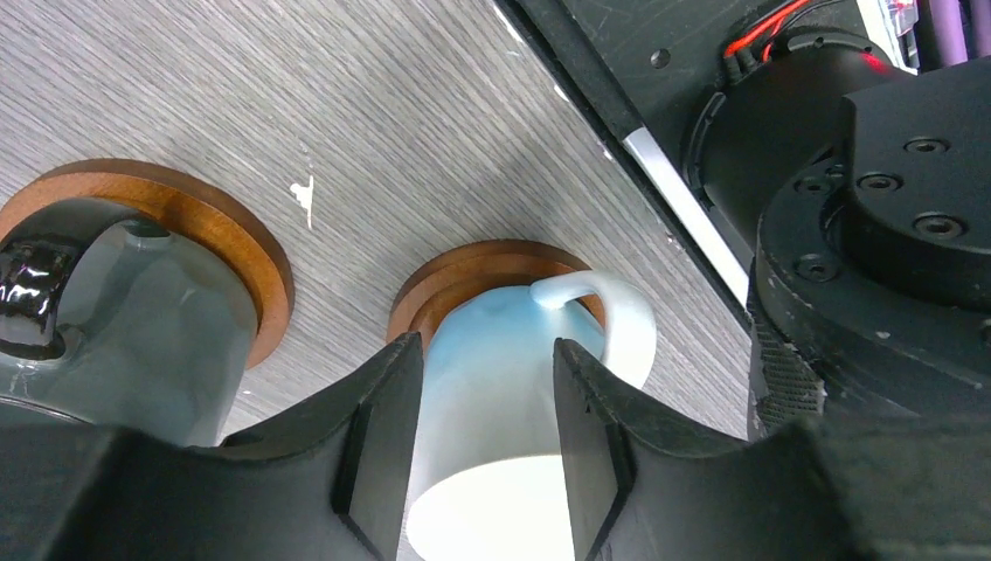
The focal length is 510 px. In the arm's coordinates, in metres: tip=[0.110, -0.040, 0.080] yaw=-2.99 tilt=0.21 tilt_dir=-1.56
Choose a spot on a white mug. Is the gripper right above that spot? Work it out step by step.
White mug: pixel (486, 478)
Spot straight below the gripper: (483, 216)
Offset right in the image ≈ -0.001 m
Offset up in the image ≈ -0.032 m
Image right, in the arm's axes = (cos(yaw), sin(yaw)) = (cos(-2.99), sin(-2.99)) = (-0.989, -0.151)
Image up, in the arm's axes = (-sin(yaw), cos(yaw)) = (0.151, -0.989)
Move = offset right × image right + offset up × image up = -0.001 × (-0.989, -0.151) + (-0.032) × (0.151, -0.989) = (-0.004, 0.032) m
New position = tip + move = (0.110, -0.040) + (-0.004, 0.032) = (0.106, -0.008) m
Length of the move = √((-0.004)² + 0.032²) = 0.032 m
Lined up (within 0.02 m)? 0.032 ≥ 0.02, so no
